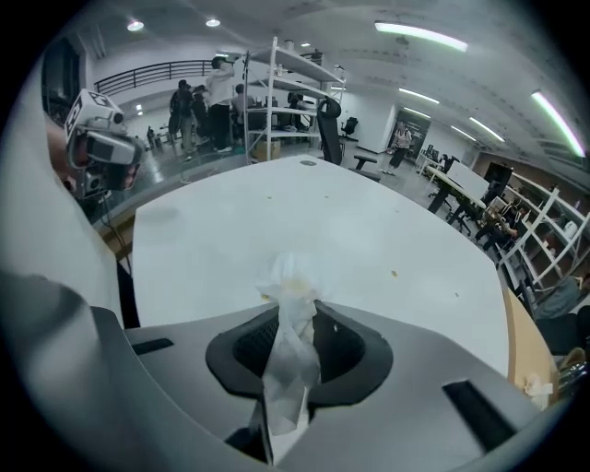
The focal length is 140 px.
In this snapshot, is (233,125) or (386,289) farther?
(233,125)

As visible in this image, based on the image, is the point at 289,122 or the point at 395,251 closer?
the point at 395,251

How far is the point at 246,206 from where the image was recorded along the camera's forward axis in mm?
242

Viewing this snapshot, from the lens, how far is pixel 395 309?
137 mm

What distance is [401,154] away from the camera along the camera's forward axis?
8.727 feet

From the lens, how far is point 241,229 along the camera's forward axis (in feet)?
0.665

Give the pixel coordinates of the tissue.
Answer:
(290, 286)

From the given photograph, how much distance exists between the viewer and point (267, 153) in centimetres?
185.8

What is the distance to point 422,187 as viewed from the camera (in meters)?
2.992

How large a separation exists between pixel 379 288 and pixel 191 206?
1.136 ft

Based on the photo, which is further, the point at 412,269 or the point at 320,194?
the point at 320,194

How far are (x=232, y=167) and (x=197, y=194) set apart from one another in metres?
2.245

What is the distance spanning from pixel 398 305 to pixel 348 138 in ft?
23.230

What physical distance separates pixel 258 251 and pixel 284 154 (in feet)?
9.278

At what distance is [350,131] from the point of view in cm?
501.7

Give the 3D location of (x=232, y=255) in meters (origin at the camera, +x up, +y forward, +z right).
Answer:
(-0.026, 0.168, -0.089)

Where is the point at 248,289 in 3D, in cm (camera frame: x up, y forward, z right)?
(-5.8, 14.0, -5.8)

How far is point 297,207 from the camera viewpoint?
255mm
